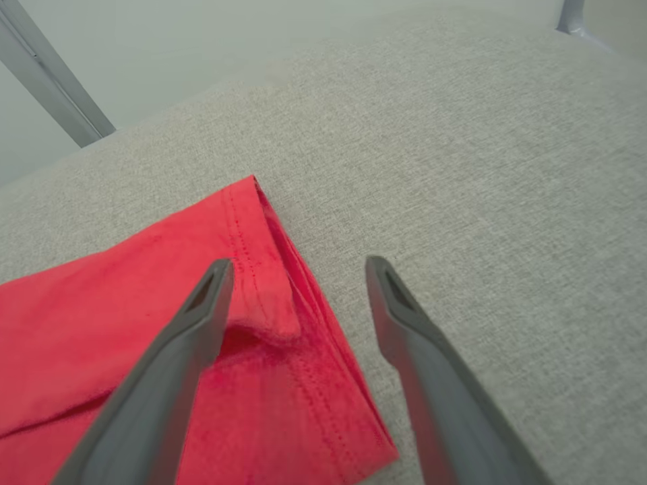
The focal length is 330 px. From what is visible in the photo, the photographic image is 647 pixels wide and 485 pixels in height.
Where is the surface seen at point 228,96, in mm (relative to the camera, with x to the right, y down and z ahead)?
(-82, -126, 280)

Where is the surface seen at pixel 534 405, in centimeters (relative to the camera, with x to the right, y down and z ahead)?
(6.7, 5.2, 11.2)

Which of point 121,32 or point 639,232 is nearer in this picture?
point 639,232

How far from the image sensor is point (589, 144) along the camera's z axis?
174 millimetres

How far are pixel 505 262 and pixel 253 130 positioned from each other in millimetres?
174

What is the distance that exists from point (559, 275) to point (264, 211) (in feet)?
0.410

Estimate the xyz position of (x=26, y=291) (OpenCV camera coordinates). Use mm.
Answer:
(-152, 25, 153)

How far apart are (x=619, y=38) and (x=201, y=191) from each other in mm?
943

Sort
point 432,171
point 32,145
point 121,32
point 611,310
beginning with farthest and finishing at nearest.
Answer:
point 32,145 → point 121,32 → point 432,171 → point 611,310

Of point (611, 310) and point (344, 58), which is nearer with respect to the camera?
point (611, 310)

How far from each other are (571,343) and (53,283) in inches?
8.78

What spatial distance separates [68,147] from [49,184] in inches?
14.96

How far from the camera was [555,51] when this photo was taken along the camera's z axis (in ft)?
0.770

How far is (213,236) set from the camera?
0.498 ft

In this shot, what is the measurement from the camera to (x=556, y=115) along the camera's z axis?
190mm

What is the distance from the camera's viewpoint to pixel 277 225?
0.159 metres

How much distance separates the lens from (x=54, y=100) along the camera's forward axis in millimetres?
486

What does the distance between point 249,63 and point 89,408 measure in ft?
1.941

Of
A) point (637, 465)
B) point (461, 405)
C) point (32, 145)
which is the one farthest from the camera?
point (32, 145)

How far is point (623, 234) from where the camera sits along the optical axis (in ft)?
0.469

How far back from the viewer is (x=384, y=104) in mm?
221

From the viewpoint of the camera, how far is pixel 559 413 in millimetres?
110
